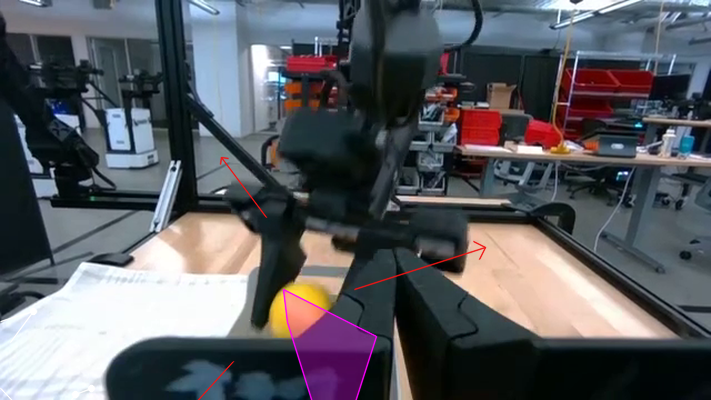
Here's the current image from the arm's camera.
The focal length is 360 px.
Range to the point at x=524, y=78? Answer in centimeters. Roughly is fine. about 353 cm
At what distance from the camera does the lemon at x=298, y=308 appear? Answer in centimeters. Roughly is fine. about 23 cm
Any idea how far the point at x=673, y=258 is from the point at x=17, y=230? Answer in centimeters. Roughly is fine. about 408 cm
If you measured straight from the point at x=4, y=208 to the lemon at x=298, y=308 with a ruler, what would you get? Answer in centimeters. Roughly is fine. about 234 cm
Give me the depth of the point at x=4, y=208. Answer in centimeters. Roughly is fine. about 179 cm
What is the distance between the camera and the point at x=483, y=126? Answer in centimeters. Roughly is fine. about 226 cm
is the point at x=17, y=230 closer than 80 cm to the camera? nope
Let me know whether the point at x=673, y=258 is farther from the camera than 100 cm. yep
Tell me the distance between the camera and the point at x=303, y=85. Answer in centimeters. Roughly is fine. about 217 cm
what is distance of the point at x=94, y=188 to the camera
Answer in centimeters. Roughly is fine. about 74 cm
